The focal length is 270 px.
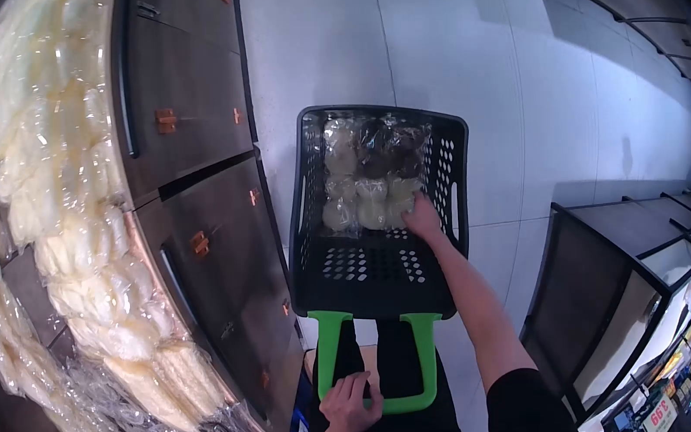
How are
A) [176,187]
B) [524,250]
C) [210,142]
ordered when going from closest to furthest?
[176,187]
[210,142]
[524,250]

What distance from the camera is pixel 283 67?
37.44 inches

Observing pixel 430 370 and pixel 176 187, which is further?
pixel 176 187

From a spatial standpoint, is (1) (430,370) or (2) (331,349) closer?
(1) (430,370)

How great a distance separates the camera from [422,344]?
493 millimetres

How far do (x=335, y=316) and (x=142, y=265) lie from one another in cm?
40.1

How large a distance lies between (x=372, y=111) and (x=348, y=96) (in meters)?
0.287

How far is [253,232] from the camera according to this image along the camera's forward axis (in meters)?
0.884

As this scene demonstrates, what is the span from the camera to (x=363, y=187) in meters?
0.854

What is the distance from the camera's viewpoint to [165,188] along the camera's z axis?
0.436 metres

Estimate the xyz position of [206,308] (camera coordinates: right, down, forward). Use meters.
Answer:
(-0.307, 0.200, 0.509)

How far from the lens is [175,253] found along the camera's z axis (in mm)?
443

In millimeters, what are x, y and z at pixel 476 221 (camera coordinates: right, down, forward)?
(638, 17, 1193)

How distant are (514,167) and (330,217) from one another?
2.908 feet

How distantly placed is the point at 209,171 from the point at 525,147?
1.253m

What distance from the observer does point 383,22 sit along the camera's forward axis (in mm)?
847

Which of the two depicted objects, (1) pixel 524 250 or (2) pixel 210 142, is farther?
(1) pixel 524 250

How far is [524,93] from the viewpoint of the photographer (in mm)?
898

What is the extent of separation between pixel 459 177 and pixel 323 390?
532mm

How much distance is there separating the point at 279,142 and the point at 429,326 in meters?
0.884

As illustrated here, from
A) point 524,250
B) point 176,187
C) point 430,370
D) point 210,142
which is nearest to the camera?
point 430,370

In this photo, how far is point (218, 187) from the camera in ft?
2.233

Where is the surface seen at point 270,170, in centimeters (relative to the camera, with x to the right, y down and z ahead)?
(-31.8, -19.9, 110.7)
